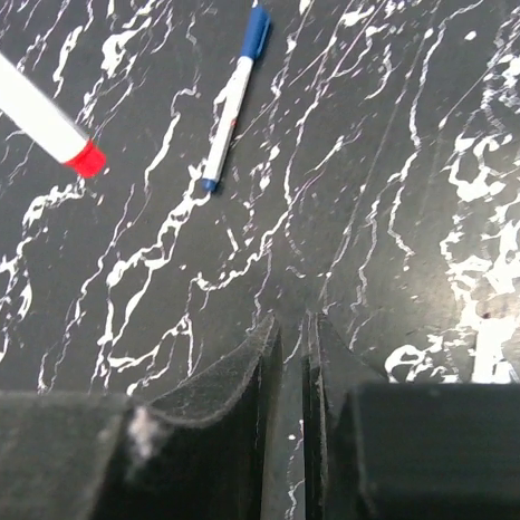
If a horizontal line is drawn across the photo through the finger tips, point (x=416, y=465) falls below it.
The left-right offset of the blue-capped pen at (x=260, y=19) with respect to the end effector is 1 in to the left.
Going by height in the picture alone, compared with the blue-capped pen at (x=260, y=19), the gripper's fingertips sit lower.
